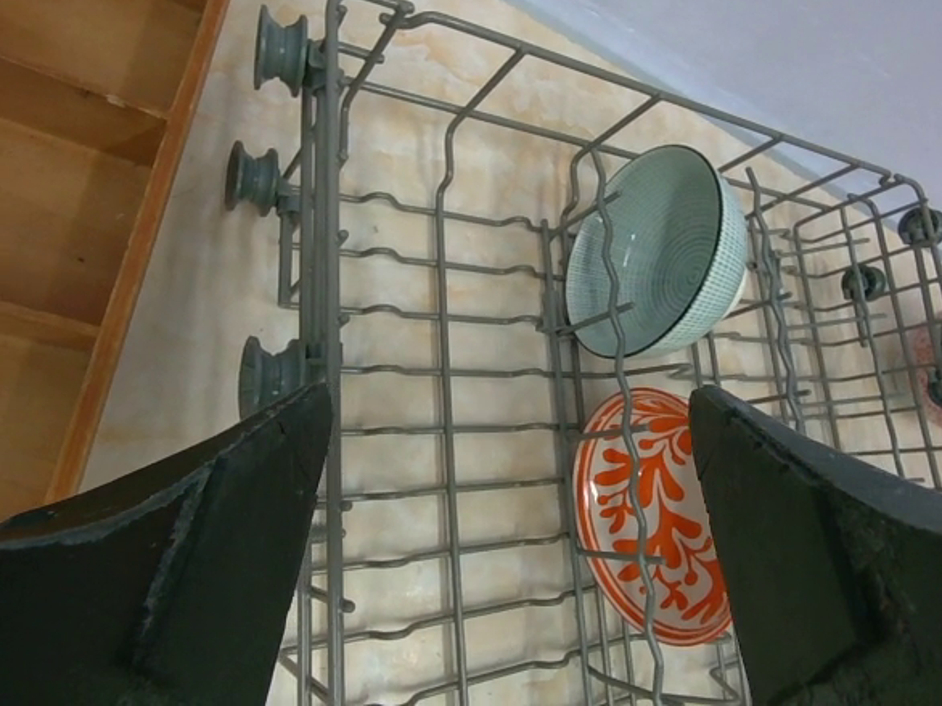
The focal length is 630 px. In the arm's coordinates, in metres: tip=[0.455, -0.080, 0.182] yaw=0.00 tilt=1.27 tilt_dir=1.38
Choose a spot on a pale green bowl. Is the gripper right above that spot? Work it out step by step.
Pale green bowl: at (679, 222)
Going straight down, the gripper lands at: (330, 470)
Offset right in the image ≈ 0.154 m
Offset up in the image ≈ 0.131 m
Image right, in the arm's axes = (cos(yaw), sin(yaw)) = (cos(0.00), sin(0.00)) = (1.000, 0.000)
Image up, in the arm's axes = (-sin(yaw), cos(yaw)) = (0.000, 1.000)
Move = offset right · image right + offset up · image up = 0.154 · (1.000, 0.000) + 0.131 · (0.000, 1.000) = (0.154, 0.131) m
Goal = tip + move = (0.455, -0.080) + (0.154, 0.131) = (0.609, 0.051) m
Distance to move = √(0.154² + 0.131²) = 0.202 m
Lined up (within 0.02 m)? 0.202 ≥ 0.02, so no
